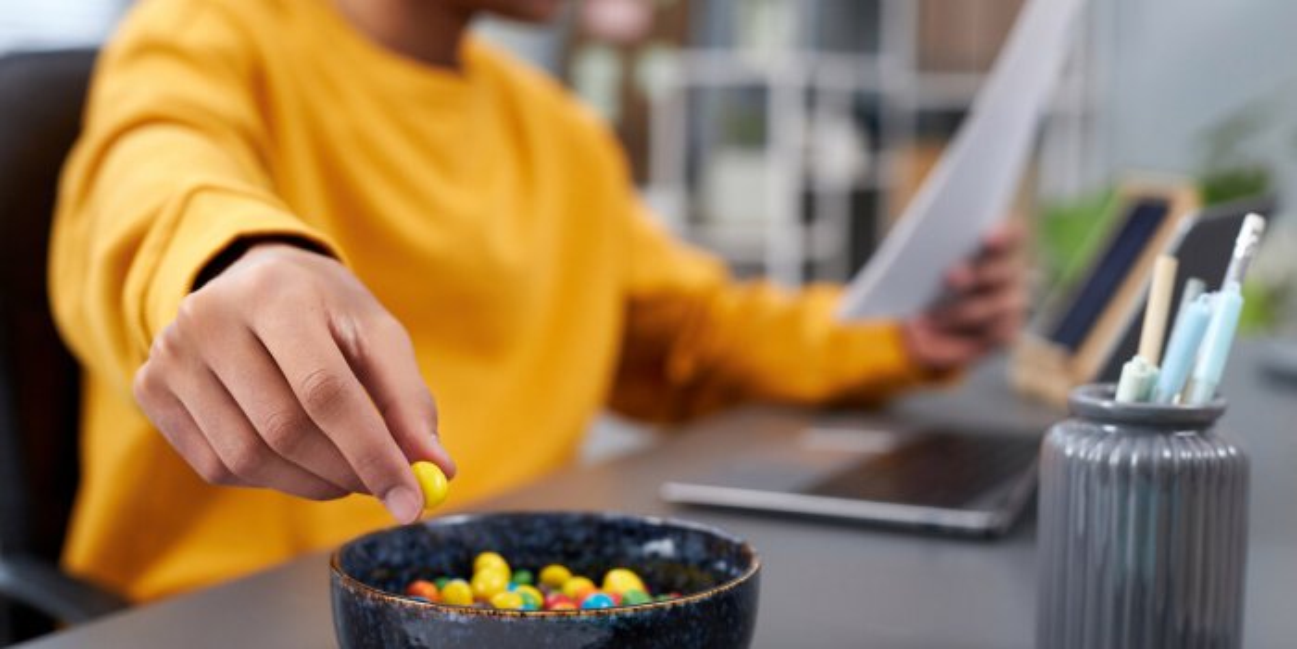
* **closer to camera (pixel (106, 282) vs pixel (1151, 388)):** pixel (1151, 388)
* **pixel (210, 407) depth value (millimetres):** 728
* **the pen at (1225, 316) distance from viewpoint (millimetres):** 727
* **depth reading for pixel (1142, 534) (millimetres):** 724
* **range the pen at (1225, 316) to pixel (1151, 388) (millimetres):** 36
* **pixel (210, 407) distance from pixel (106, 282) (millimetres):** 186
